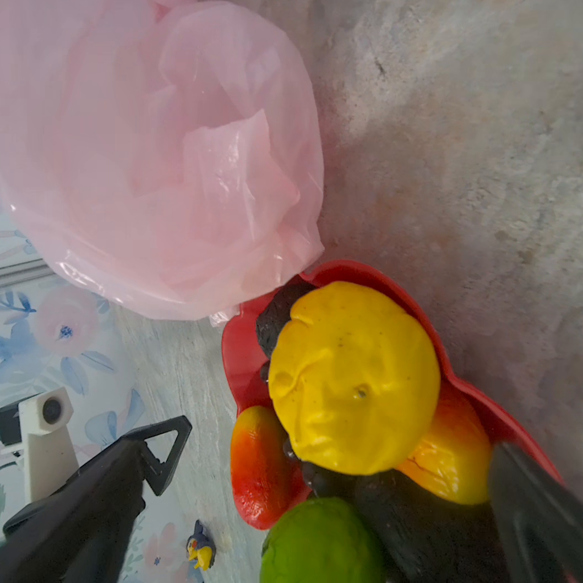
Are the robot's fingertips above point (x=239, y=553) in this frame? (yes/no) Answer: Yes.
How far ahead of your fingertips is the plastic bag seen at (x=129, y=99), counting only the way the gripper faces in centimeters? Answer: 14.9 cm forward.
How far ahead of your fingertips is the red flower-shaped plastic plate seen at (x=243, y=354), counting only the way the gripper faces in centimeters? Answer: 17.3 cm forward.
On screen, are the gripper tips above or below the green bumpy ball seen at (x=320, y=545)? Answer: The gripper tips appear above the green bumpy ball seen at (x=320, y=545) in the picture.
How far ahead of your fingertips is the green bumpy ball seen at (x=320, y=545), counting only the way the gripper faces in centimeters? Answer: 4.6 cm forward.
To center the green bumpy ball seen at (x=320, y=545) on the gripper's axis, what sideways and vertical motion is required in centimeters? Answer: You'd go 0.4 cm right and 12.4 cm down.
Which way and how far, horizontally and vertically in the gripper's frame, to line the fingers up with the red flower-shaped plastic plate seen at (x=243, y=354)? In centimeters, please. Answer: Go 5.6 cm left and 11.6 cm down.
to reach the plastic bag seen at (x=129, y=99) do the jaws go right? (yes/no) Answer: no
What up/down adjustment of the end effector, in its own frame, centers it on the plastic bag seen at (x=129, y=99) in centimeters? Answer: That's 6.7 cm up, gripper frame.
